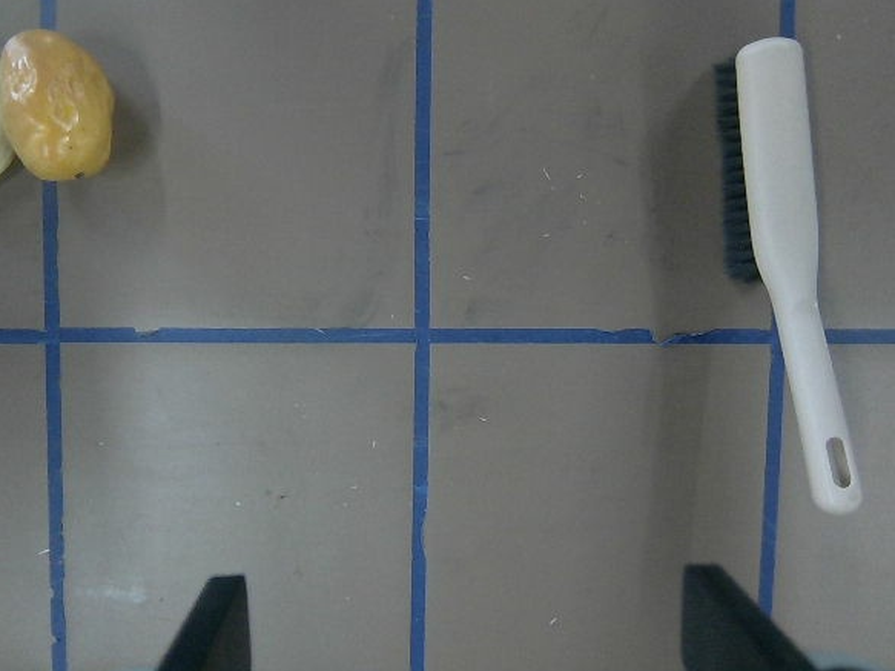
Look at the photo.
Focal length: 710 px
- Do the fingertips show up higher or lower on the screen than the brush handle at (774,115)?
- lower
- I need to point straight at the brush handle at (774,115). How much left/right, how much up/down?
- right: 19.8 centimeters, up: 15.4 centimeters
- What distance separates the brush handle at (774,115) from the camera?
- about 41.1 centimeters
